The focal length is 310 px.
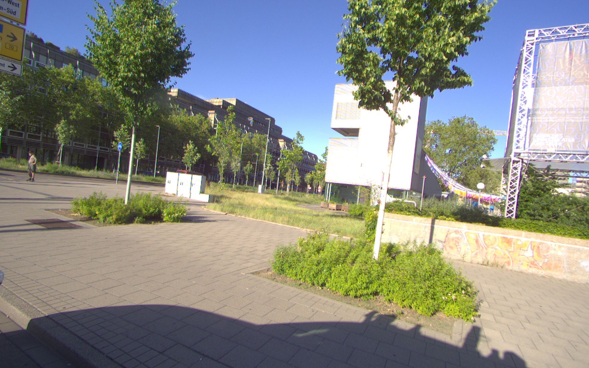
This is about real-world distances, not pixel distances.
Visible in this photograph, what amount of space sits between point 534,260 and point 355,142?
28.0 metres

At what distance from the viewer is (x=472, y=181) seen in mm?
64265

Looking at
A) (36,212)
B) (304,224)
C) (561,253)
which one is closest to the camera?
(561,253)

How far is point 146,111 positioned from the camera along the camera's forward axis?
8891mm

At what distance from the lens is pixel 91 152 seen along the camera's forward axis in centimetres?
6440

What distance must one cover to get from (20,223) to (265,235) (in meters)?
5.31

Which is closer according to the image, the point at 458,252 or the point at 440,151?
the point at 458,252

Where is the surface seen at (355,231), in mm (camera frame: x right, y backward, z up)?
(1974, -9974, -1472)

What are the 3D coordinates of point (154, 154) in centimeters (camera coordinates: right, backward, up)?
(-3010, -6736, 602)

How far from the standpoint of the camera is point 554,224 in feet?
37.2

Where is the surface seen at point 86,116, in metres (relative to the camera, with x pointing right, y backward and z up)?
(-32.81, -49.66, 10.20)

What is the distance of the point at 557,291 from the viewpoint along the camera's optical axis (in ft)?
19.0

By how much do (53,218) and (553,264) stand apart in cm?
1170

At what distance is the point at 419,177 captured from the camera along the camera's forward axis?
35.5 meters

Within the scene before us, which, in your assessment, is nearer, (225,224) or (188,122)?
(225,224)

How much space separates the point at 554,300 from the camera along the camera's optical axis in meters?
5.20

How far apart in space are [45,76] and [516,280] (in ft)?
203

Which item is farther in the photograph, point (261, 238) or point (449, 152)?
point (449, 152)

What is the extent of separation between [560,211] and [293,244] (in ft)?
37.5

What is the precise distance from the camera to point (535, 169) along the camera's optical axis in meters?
14.8

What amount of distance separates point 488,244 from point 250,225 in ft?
21.2

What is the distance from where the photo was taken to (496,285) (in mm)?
5728

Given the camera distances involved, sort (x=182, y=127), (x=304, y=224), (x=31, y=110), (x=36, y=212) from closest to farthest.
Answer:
(x=36, y=212)
(x=304, y=224)
(x=31, y=110)
(x=182, y=127)
